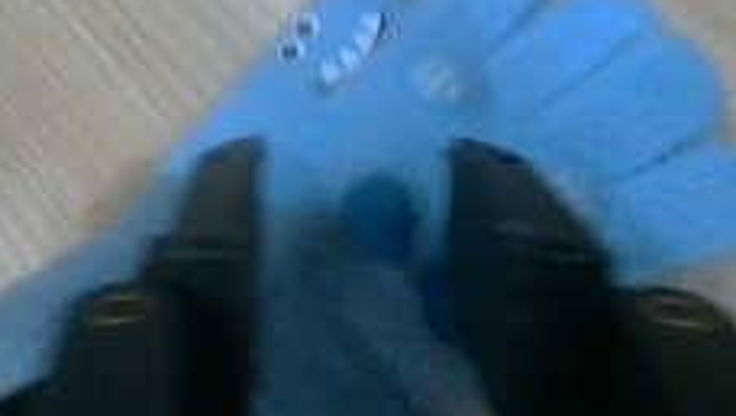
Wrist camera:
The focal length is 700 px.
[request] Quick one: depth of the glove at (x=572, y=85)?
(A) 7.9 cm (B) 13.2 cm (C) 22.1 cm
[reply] B
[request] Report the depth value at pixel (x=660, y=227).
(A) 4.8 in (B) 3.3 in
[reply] A
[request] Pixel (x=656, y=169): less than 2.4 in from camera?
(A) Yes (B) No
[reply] B
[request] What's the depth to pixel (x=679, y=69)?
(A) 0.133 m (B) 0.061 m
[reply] A
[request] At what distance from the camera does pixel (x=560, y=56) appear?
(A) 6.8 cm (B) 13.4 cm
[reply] B
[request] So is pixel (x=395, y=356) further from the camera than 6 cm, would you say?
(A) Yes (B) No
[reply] A
